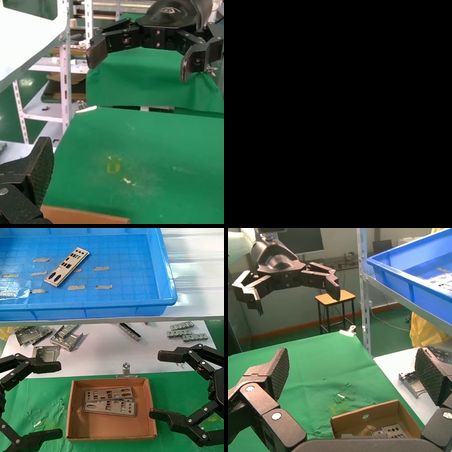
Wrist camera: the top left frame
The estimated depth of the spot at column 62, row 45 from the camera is 0.75 m.
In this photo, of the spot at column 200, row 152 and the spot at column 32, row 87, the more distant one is the spot at column 32, row 87.
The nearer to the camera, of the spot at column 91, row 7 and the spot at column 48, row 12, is the spot at column 91, row 7.
